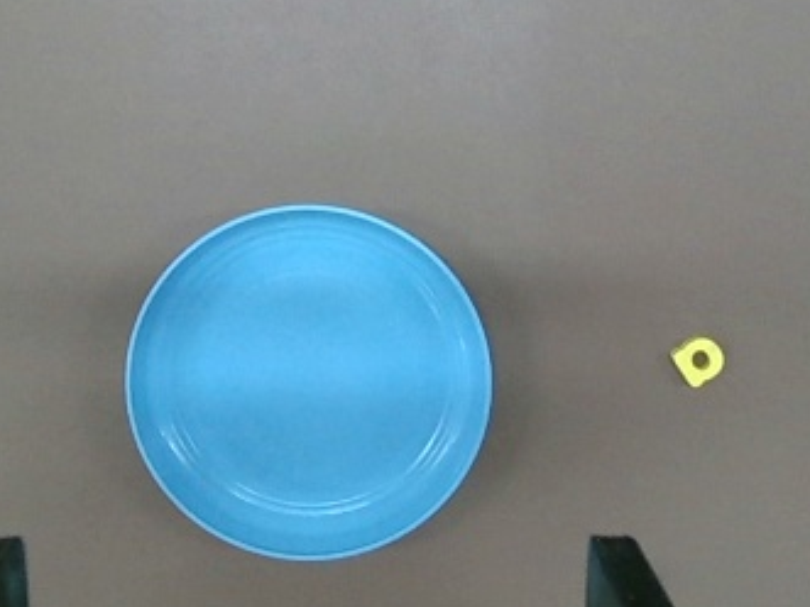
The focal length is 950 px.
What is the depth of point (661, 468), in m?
0.545
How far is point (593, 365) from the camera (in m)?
0.539
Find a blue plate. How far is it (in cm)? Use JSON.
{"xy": [309, 365], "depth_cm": 53.5}
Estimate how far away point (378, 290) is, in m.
0.530
